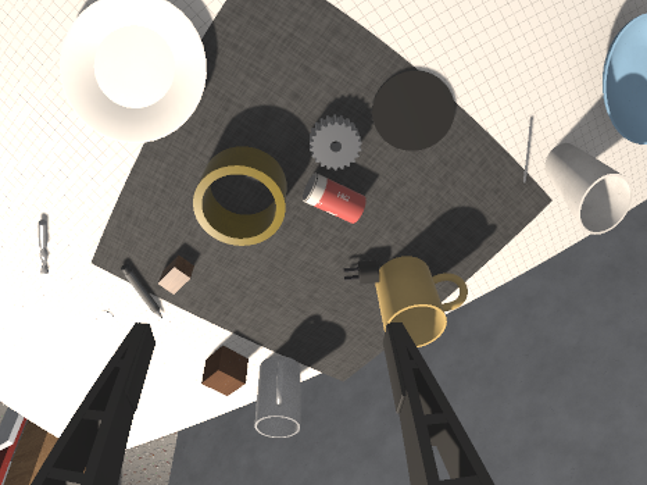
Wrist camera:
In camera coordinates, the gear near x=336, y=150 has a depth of 417 mm.
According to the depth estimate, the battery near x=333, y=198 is 436 mm from the camera.
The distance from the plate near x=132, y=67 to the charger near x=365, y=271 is 347 mm.
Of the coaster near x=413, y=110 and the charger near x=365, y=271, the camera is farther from the charger.
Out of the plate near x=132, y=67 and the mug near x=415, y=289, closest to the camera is the plate.
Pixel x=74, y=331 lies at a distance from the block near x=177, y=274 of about 259 mm.
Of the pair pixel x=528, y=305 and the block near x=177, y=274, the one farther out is pixel x=528, y=305.
